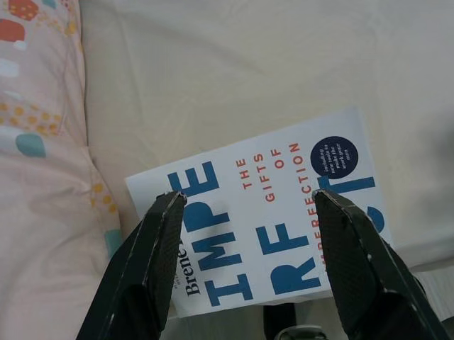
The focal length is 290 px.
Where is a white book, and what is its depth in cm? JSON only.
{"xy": [269, 212], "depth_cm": 24.9}
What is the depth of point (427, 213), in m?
0.26
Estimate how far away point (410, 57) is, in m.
0.29
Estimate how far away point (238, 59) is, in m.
0.33
